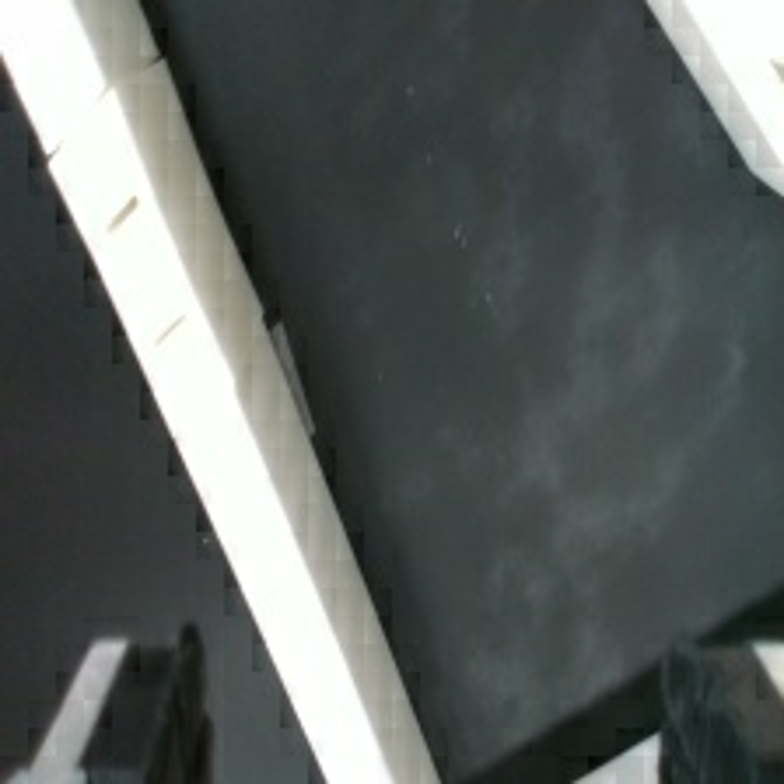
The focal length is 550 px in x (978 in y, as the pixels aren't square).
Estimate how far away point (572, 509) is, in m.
0.187
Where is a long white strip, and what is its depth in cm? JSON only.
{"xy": [127, 173], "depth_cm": 13.4}
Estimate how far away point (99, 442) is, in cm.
18.6
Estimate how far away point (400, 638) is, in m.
0.202
